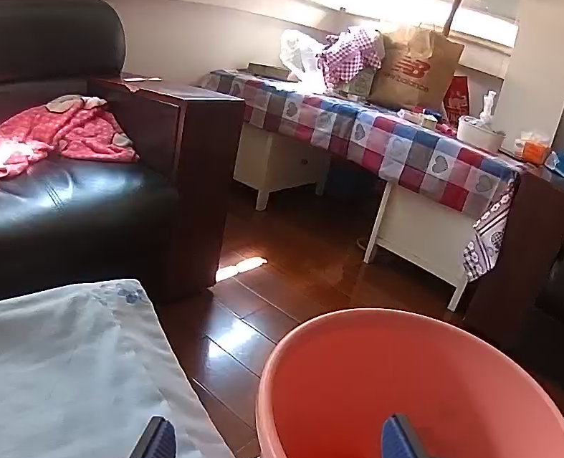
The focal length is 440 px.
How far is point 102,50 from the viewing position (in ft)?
3.99

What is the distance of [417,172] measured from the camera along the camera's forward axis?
1.35 metres

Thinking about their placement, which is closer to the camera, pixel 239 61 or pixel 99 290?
pixel 99 290

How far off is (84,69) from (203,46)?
2.163 feet

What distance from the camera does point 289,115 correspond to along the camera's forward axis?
5.350ft

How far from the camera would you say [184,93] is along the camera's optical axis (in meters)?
0.99

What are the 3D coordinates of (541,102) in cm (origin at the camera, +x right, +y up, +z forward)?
(103.6, 56.4, 152.9)

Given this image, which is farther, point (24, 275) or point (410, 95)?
point (410, 95)

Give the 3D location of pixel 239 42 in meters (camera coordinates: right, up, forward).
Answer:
(-0.185, 0.849, 1.867)

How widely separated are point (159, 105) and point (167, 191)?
0.673 ft

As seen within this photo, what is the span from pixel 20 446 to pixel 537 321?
1.30 m

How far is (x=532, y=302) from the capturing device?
1.13m

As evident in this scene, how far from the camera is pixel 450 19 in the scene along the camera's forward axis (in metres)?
1.71

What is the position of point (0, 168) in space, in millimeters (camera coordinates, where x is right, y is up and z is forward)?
(-623, 165, 842)

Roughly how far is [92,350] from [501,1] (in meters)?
2.07

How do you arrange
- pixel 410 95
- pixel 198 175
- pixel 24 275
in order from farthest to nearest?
pixel 410 95, pixel 198 175, pixel 24 275

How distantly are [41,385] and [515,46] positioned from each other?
1.94 m

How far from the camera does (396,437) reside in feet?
0.33

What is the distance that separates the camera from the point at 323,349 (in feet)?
1.02

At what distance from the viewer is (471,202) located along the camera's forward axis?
4.129 feet

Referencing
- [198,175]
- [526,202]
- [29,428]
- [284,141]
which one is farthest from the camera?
[284,141]

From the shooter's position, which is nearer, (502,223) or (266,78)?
(502,223)

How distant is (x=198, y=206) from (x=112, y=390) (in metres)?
0.82
